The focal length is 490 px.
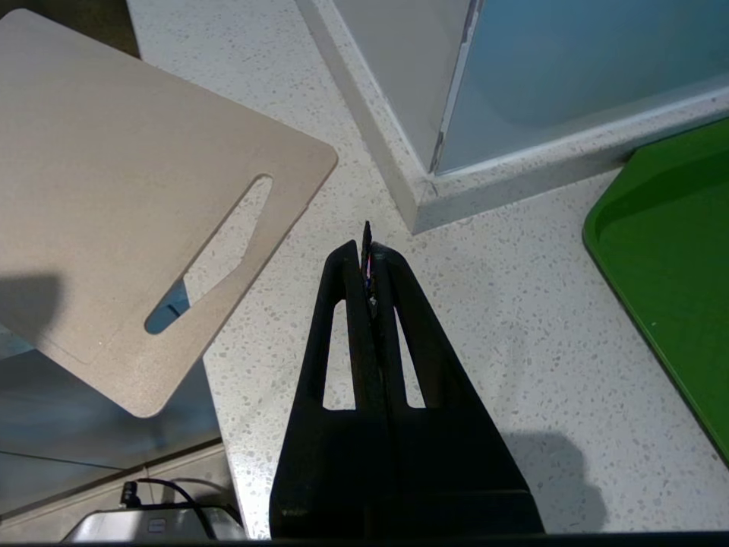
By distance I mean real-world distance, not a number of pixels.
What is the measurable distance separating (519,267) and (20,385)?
1.441 feet

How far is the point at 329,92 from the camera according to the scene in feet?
1.385

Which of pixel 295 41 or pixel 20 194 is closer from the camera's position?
pixel 20 194

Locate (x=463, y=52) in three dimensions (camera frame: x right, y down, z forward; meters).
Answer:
(0.044, -0.099, 0.223)

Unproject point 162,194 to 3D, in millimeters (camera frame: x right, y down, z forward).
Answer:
(-157, -61, 365)

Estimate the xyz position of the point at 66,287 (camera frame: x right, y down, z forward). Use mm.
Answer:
(-214, 10, 332)

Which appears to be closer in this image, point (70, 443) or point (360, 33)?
point (360, 33)

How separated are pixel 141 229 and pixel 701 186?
0.412m

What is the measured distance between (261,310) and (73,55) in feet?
1.015

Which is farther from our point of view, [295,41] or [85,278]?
[295,41]

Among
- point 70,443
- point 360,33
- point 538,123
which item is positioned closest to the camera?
point 538,123

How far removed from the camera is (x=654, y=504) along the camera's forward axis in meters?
0.296

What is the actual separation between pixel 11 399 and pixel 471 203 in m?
0.459

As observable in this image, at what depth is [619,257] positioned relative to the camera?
35.4 cm

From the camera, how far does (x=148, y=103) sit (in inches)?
15.83

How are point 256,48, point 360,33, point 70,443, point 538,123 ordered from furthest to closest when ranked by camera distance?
point 70,443 > point 256,48 > point 360,33 > point 538,123

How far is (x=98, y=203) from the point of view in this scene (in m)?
0.360

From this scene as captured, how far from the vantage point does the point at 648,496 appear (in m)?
0.297

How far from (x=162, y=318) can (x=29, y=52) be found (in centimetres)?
30.3

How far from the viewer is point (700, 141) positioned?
358mm

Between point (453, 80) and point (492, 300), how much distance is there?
0.160 metres

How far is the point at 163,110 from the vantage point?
0.400 m

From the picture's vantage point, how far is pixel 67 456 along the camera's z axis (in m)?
0.732
